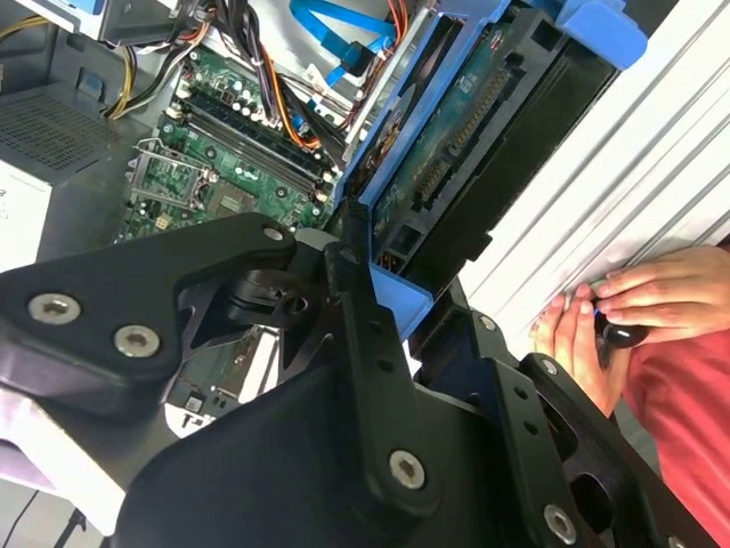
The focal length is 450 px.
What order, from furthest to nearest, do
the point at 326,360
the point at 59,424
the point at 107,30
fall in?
the point at 107,30, the point at 326,360, the point at 59,424

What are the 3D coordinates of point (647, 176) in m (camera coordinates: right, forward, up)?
(0.278, 0.438, 0.092)

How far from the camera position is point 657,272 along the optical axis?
0.445 meters

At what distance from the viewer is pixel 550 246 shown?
1.585ft

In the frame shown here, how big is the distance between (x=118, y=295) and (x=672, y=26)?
1.550ft

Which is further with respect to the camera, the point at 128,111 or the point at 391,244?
the point at 128,111

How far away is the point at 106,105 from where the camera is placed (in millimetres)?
420

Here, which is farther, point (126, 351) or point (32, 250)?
point (32, 250)

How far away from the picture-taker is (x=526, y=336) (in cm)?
54.5

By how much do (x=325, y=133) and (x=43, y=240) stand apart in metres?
0.224

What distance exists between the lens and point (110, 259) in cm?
7.9

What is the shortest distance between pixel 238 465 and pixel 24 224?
34.5cm

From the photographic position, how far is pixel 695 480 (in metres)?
0.608

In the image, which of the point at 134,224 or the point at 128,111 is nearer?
the point at 128,111

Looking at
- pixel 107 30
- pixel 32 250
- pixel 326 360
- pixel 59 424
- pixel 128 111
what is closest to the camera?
pixel 59 424

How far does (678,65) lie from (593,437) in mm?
421

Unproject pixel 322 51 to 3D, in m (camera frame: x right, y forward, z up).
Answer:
(-0.037, 0.399, 0.194)

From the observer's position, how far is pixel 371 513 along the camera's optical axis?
0.198 ft

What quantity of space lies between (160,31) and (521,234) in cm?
37.4

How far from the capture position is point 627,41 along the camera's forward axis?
8.8 centimetres

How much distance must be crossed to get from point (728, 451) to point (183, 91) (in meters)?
0.780

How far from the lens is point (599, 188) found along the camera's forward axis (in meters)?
0.447

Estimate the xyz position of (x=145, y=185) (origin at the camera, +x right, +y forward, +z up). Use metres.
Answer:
(-0.218, 0.450, 0.085)
